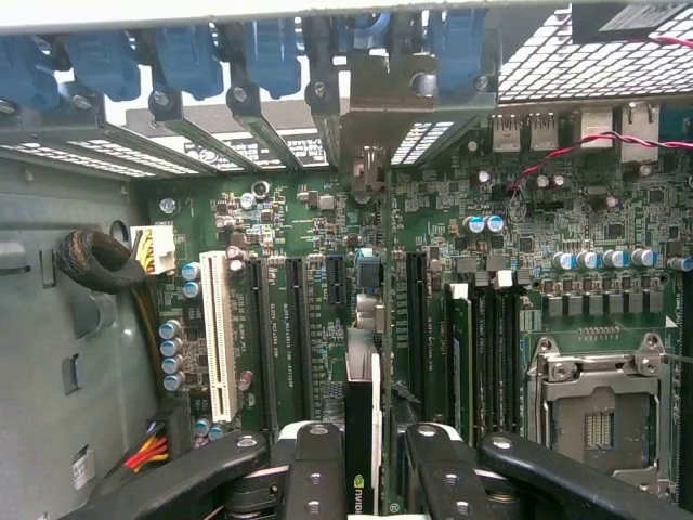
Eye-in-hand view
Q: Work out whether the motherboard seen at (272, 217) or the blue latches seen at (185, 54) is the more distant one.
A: The motherboard
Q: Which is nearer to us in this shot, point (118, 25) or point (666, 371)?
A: Point (118, 25)
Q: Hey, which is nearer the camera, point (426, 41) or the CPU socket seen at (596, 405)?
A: Point (426, 41)
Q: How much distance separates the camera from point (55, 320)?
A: 0.159 metres
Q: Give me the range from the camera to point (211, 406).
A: 0.225 metres
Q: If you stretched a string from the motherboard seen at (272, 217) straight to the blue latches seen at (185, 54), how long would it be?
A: 0.129 metres
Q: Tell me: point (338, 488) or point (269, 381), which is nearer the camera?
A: Point (338, 488)
